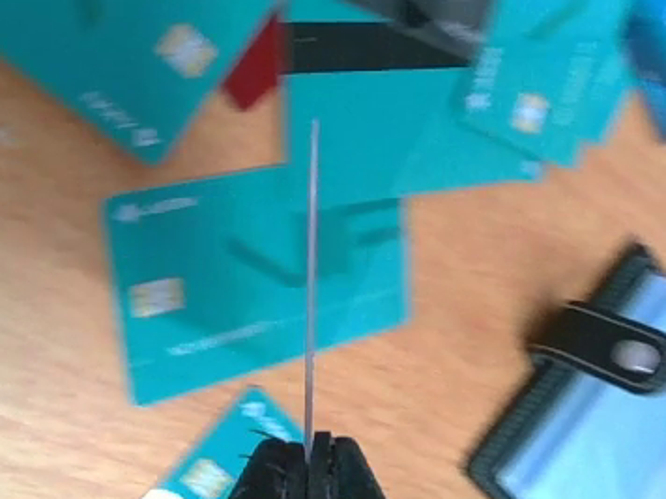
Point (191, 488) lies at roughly 0.192 meters from the camera.
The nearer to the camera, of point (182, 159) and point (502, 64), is point (182, 159).
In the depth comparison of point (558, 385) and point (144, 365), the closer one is point (144, 365).
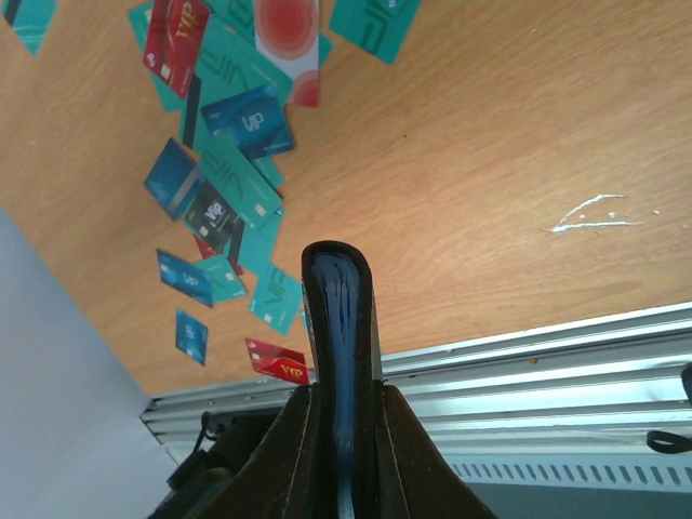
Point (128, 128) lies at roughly 0.432 meters from the camera.
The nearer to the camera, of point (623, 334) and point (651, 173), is point (651, 173).
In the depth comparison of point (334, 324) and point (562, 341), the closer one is point (334, 324).
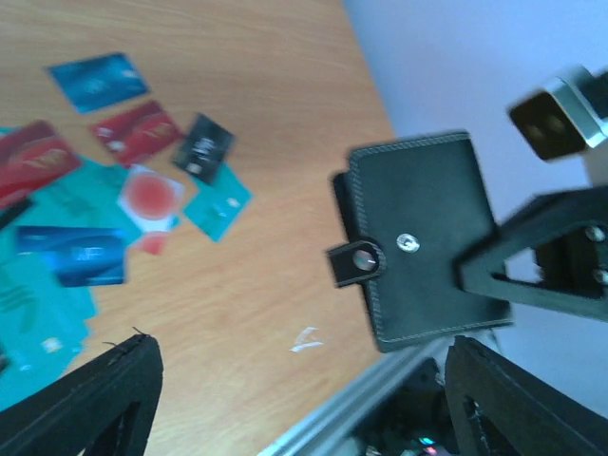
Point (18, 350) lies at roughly 0.285 meters from the camera.
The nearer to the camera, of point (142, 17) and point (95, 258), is point (95, 258).
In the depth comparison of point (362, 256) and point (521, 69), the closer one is point (362, 256).
